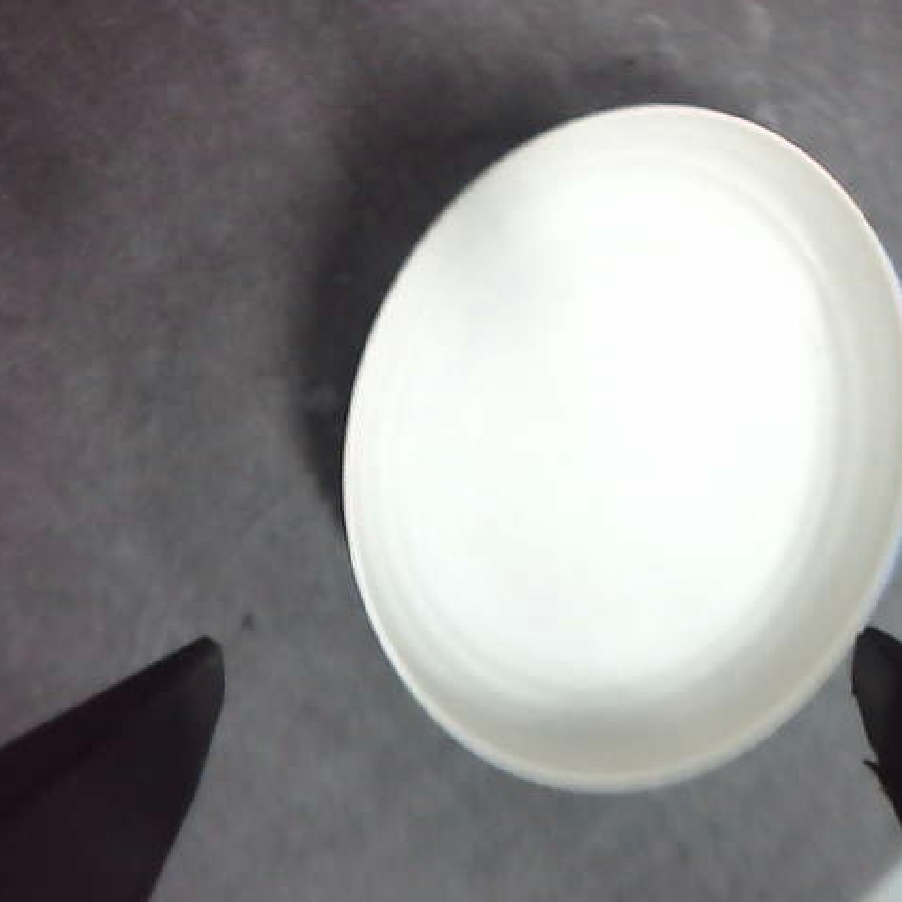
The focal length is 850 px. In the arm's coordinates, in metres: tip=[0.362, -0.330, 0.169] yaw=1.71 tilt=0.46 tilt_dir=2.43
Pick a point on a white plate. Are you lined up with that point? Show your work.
White plate: at (634, 450)
Spot straight below the gripper: (386, 530)
Gap right in the image ~ 0.083 m
Gap up in the image ~ 0.021 m
Image right, in the arm's axes = (cos(yaw), sin(yaw)) = (cos(1.71), sin(1.71)) = (-0.139, 0.990)
Image up, in the arm's axes = (-sin(yaw), cos(yaw)) = (-0.990, -0.139)
Move = gap right * image right + gap up * image up = 0.083 * (-0.139, 0.990) + 0.021 * (-0.990, -0.139) = (-0.032, 0.079) m
Target = tip + move = (0.362, -0.330) + (-0.032, 0.079) = (0.330, -0.251) m
Distance to move = sqrt((-0.032)**2 + 0.079**2) = 0.085 m
Lined up (within 0.02 m)? 0.085 >= 0.02, so no
